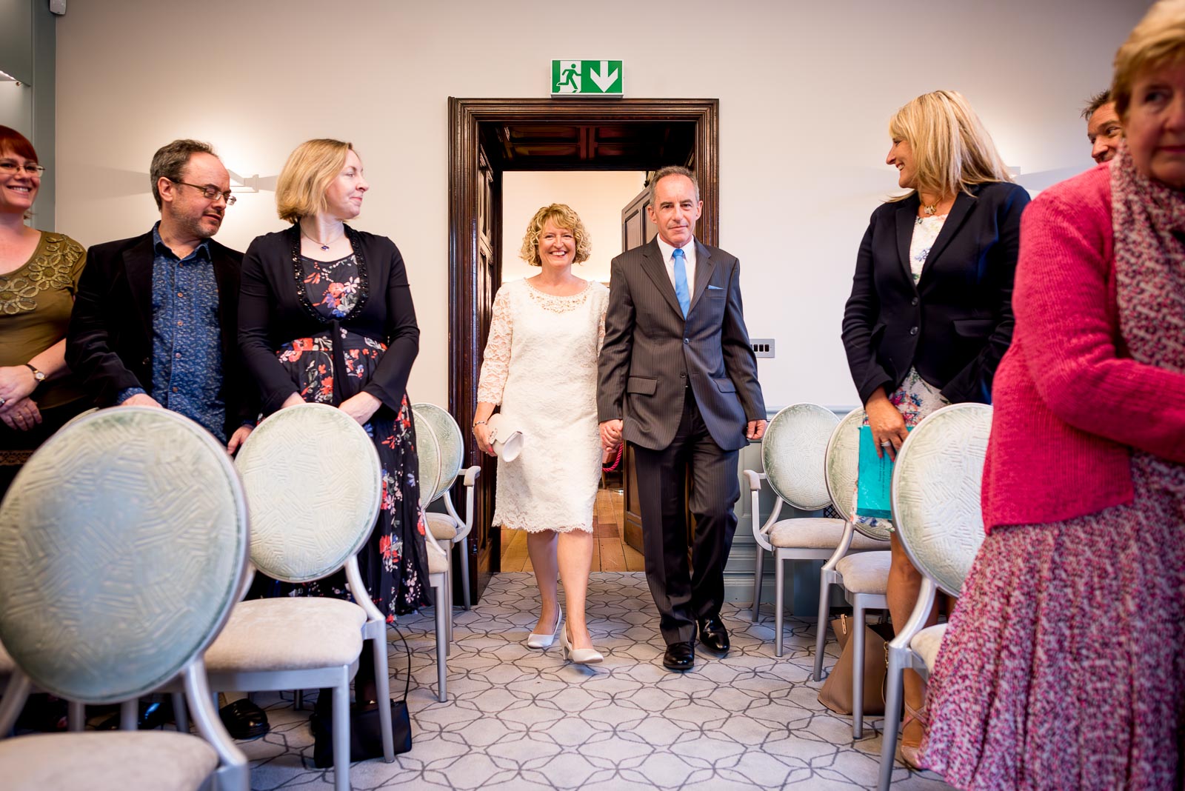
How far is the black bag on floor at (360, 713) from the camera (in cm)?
209.6
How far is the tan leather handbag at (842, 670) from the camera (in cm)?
233.8
